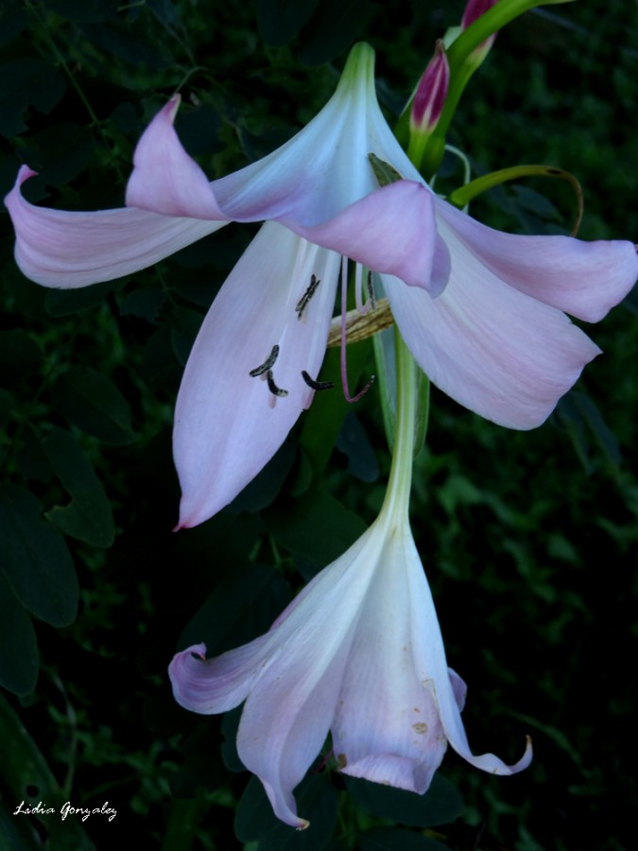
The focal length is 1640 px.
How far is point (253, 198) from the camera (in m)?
0.370
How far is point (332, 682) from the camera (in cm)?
40.3
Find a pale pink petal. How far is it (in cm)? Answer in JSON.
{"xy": [239, 347], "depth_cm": 41.6}
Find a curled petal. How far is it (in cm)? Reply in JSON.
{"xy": [348, 232], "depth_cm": 33.1}
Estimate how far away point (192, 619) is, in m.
0.498
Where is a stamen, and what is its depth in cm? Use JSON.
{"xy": [343, 338], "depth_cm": 42.1}
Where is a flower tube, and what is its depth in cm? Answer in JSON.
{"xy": [347, 664], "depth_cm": 40.5}
